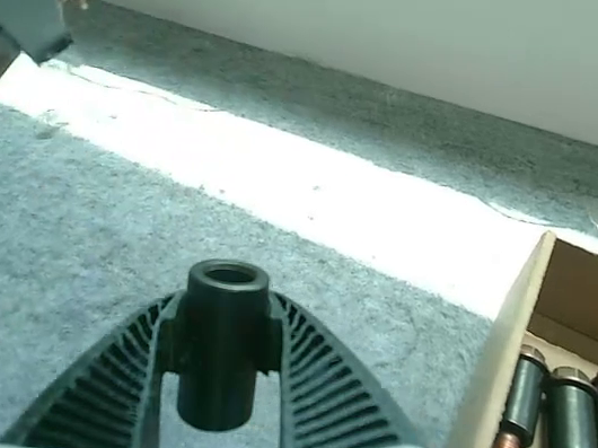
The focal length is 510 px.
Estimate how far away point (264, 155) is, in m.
0.361
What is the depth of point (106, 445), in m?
0.080
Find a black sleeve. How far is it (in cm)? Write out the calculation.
Pixel: (223, 356)
Edges: (222, 260), (222, 431)
Apparent size = 431 - 260 = 171 px
Physical size ≈ 4.1 cm
Depth = focal length · physical size / apparent size = 510 · 4.1 / 171 = 12.2 cm
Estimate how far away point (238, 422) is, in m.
0.123
